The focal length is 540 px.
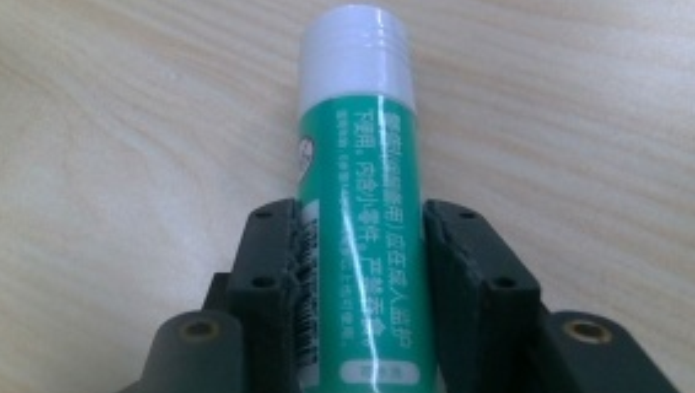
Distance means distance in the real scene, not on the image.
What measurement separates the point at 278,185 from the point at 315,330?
5.5 centimetres

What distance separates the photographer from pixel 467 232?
8.5 centimetres

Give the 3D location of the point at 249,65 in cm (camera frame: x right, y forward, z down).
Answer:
(-2.7, 14.7, -3.6)

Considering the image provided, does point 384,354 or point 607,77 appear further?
point 607,77

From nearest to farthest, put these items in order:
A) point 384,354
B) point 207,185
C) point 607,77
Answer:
point 384,354, point 207,185, point 607,77

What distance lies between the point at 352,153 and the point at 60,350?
0.07m

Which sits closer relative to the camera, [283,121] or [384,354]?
[384,354]

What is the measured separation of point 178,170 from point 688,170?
0.12 meters

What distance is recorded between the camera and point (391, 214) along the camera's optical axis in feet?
0.29

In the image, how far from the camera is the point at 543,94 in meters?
0.14

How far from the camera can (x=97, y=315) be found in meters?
0.11

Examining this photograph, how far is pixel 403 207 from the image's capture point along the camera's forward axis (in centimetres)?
9.0

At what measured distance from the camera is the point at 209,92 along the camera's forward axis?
0.14m

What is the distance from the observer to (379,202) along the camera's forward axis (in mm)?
88

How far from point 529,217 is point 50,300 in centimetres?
11.0

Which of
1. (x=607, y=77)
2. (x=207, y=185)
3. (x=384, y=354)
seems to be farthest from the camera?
(x=607, y=77)

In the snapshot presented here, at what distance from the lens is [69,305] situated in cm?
11.2

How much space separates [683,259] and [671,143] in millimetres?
31

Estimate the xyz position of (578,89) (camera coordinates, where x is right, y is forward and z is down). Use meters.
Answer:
(0.061, 0.146, -0.028)

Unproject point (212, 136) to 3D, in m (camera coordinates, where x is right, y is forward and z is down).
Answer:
(-0.035, 0.135, -0.015)

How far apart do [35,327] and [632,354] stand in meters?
0.11

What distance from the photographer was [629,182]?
0.13m

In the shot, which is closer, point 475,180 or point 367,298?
point 367,298
